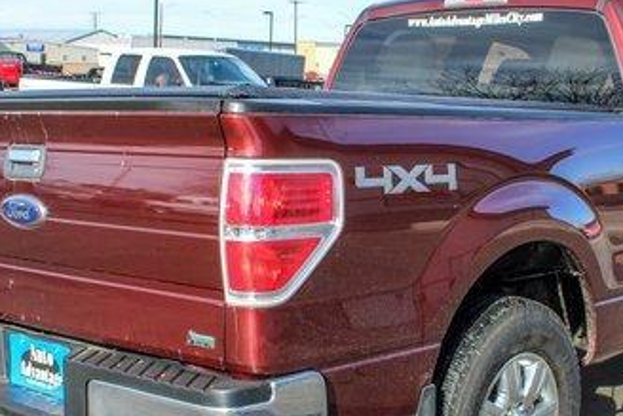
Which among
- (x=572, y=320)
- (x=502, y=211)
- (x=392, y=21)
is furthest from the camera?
(x=392, y=21)

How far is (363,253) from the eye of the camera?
2.90m

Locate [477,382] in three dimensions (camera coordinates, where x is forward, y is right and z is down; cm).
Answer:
(329, 54, 57)

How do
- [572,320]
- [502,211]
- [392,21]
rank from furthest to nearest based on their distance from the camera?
1. [392,21]
2. [572,320]
3. [502,211]

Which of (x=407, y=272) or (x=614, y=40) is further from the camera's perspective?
(x=614, y=40)

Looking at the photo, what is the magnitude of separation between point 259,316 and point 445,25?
2.72 metres

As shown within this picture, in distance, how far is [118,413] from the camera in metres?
2.98

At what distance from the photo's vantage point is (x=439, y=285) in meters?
3.15

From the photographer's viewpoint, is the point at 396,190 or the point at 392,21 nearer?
the point at 396,190

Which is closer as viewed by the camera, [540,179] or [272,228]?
[272,228]

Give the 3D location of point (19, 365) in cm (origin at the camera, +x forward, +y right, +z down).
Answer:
(348, -96, 52)

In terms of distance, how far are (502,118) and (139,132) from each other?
1.21 meters

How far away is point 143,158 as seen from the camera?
2.99m

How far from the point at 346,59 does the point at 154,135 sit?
2679 mm

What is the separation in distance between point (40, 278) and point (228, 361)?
871 millimetres

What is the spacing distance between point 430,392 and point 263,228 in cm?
84

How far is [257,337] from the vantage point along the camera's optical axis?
2.76m

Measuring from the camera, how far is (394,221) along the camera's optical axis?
2972mm

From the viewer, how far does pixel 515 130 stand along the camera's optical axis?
3.46m

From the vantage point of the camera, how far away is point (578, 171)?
3.73 metres

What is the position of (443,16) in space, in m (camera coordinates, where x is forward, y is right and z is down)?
(5.10, 0.66, -0.95)

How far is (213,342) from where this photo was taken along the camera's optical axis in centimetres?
285

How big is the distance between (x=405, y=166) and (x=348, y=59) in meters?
2.55
